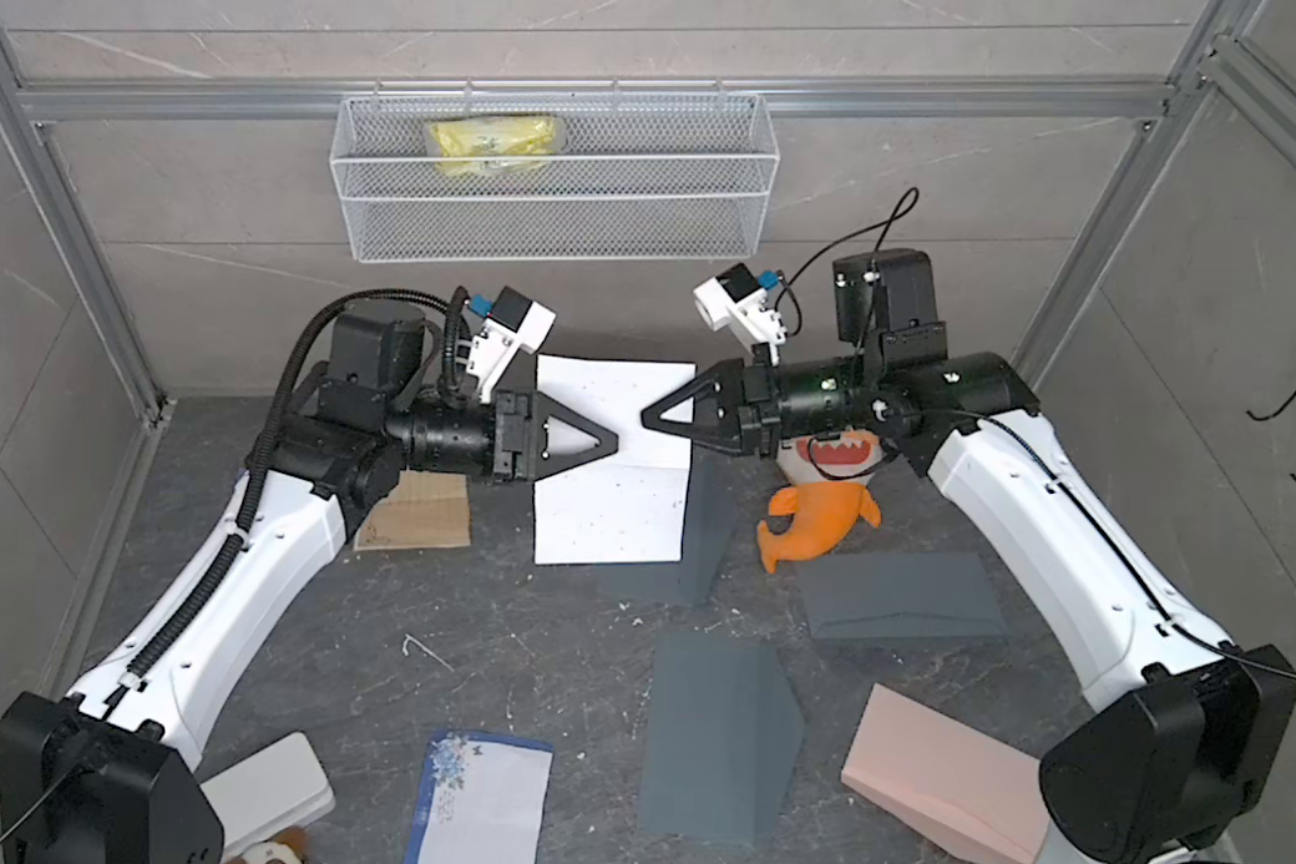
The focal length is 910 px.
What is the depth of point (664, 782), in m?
0.895
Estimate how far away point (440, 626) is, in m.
1.006
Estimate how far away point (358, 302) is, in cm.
65.1
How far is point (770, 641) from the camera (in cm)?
99.4
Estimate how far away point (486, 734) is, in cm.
92.5
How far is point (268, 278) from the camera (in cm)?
111.2
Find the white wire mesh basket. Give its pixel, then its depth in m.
(484, 176), 0.907 m
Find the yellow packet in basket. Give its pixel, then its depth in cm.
(506, 148), 85.5 cm
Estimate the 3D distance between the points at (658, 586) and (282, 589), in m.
0.578
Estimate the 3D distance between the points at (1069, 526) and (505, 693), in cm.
58.8
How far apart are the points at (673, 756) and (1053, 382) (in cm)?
76.0
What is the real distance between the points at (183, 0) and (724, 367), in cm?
63.9
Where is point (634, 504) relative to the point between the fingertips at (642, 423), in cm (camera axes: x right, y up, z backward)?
-0.5, -6.4, -0.9
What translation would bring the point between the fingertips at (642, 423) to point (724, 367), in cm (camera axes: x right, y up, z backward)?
5.9, 4.1, 2.7
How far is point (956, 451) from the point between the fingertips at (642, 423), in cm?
23.2
